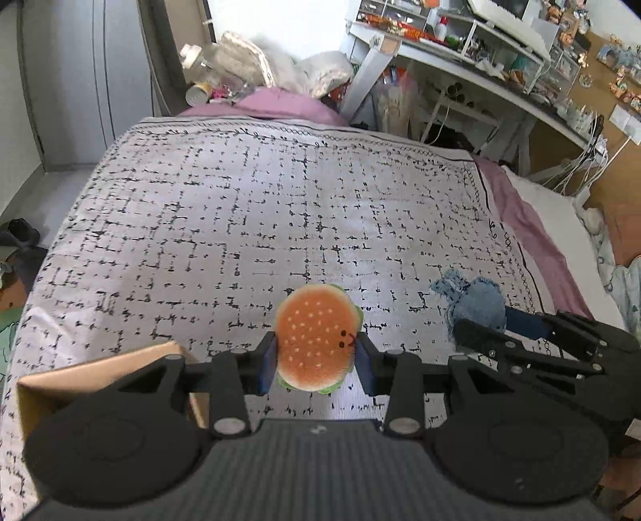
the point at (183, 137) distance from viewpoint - 48 centimeters.
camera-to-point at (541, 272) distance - 45 centimeters.
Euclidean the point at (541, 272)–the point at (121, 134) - 149 centimeters.
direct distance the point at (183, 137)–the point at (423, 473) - 58 centimeters.
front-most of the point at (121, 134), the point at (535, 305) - The point at (535, 305).
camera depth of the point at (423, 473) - 4 centimeters.
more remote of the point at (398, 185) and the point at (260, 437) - The point at (398, 185).
